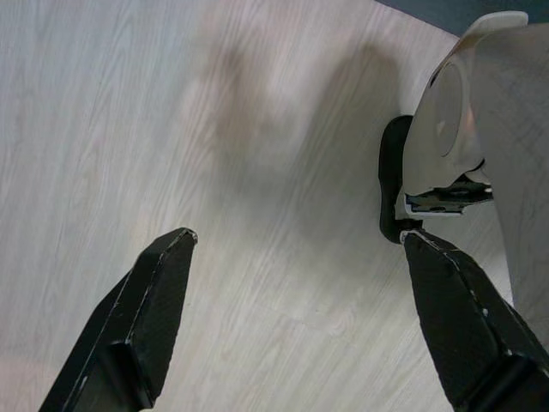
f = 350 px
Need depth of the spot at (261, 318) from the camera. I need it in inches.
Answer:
approximately 24.5 inches
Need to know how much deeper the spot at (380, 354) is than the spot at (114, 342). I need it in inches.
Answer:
approximately 21.9 inches
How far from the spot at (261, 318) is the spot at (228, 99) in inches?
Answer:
approximately 14.9 inches
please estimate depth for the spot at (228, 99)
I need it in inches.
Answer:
approximately 21.3 inches
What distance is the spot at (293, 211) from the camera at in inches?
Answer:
approximately 22.5 inches
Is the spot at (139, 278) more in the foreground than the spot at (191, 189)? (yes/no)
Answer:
yes
